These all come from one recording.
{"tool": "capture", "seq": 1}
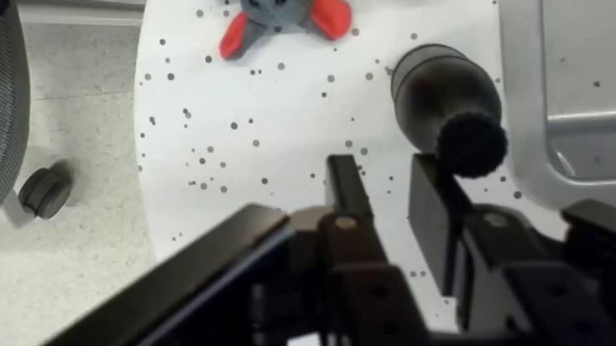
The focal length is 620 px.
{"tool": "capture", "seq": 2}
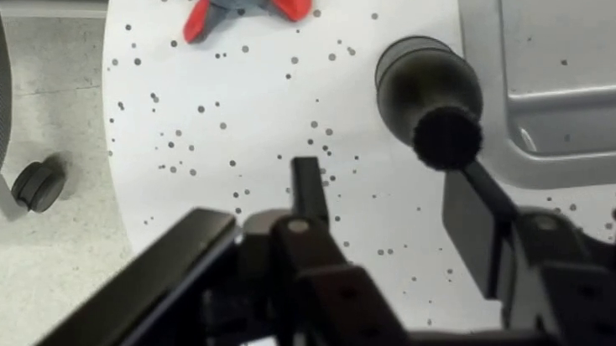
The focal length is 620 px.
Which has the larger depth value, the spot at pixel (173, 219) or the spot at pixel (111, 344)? spot at pixel (173, 219)
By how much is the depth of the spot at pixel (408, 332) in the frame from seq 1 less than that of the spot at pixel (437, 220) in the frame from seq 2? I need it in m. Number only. 0.185
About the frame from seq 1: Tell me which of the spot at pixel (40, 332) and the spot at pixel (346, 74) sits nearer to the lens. spot at pixel (346, 74)
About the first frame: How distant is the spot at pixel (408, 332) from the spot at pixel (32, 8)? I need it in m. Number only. 0.730
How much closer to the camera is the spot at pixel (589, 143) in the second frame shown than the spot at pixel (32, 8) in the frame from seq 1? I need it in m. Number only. 0.403
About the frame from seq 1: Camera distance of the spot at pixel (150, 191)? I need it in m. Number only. 0.288
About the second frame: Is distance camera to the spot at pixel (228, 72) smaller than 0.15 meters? No
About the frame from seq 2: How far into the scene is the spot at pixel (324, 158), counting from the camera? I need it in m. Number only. 0.272
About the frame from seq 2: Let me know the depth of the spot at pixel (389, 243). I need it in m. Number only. 0.280
